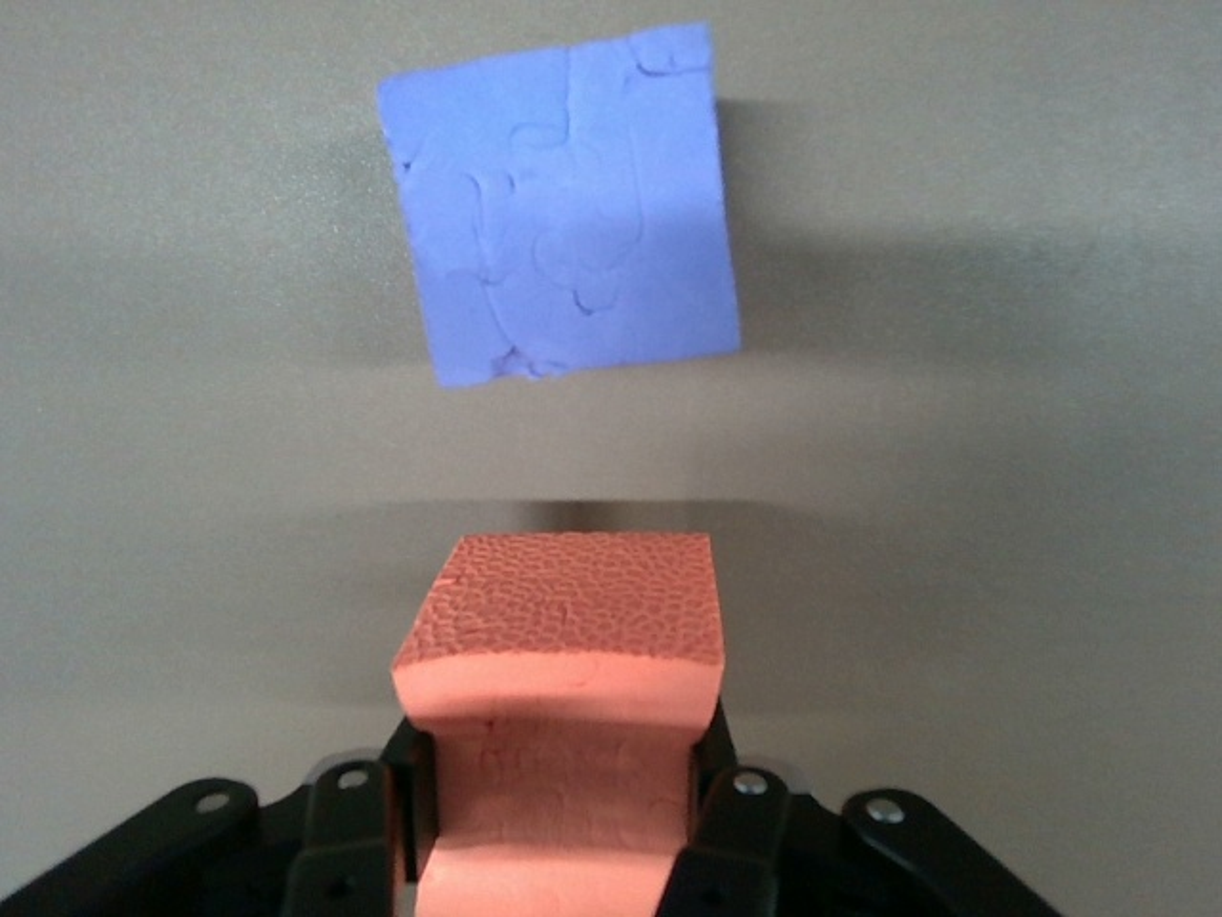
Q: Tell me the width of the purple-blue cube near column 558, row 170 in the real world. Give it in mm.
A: Best guess: 60 mm.
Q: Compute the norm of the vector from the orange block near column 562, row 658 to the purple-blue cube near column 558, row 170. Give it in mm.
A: About 89 mm.
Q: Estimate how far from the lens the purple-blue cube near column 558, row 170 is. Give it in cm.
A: The camera is 14 cm from the purple-blue cube near column 558, row 170.
